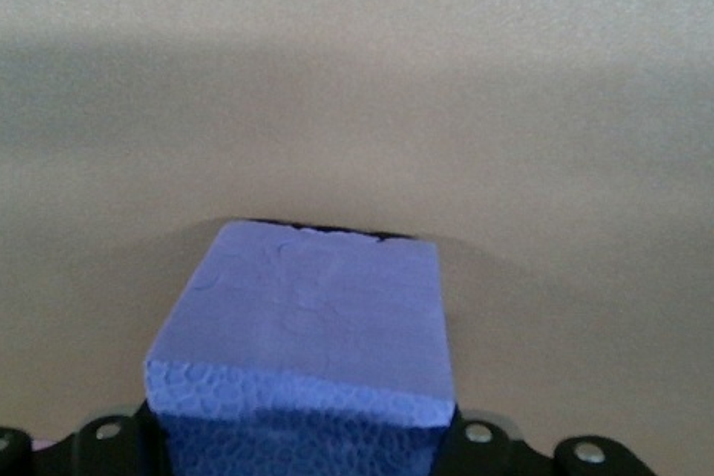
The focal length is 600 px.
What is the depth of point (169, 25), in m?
0.156
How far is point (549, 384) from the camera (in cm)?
18.2
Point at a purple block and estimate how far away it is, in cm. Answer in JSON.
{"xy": [299, 383], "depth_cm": 11.4}
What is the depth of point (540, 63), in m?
0.156
